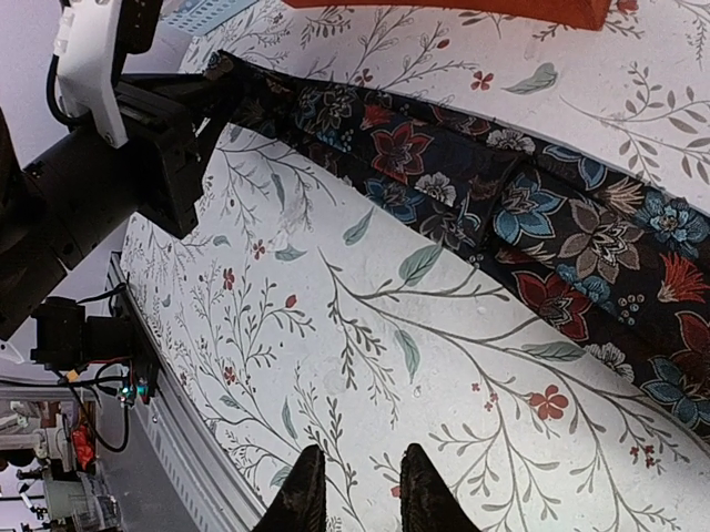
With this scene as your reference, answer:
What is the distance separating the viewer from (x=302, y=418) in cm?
22.3

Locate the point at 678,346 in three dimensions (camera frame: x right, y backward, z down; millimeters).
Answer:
(107, -92, 27)

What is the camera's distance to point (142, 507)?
0.42m

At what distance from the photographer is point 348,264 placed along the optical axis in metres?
0.21

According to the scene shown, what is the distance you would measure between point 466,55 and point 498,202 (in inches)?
3.67

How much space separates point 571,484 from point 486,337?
0.08 metres

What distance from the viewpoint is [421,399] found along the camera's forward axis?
17.3 centimetres

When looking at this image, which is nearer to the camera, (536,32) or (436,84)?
(536,32)

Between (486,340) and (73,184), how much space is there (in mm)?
196

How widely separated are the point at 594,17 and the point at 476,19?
0.230ft

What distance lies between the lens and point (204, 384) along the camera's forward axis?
0.31m

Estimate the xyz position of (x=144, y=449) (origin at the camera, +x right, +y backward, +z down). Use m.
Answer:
(-0.281, -0.406, 0.246)

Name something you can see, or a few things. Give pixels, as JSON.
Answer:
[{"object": "tie", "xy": [533, 221]}]

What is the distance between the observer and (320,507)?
0.08 metres

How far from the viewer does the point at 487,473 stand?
145mm

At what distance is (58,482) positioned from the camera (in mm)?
517

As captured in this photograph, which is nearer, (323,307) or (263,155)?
(323,307)

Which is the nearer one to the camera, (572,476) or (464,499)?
(572,476)
